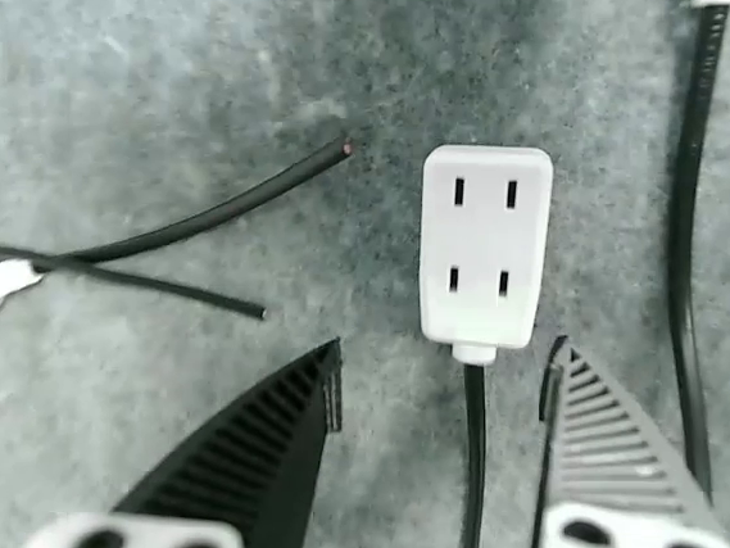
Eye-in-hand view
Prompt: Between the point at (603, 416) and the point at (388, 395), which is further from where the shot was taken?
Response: the point at (388, 395)

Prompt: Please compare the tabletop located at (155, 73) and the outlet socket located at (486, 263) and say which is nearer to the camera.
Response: the outlet socket

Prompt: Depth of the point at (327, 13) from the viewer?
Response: around 14.9 cm

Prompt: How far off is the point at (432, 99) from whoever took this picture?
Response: around 14.8 cm

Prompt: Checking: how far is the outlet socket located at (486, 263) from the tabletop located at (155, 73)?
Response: around 10.9 cm

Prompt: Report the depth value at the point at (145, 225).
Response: around 18.3 cm

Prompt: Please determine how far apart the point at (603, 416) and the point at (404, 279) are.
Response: around 7.7 cm

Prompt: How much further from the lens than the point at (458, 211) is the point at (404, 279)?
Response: around 2.8 cm

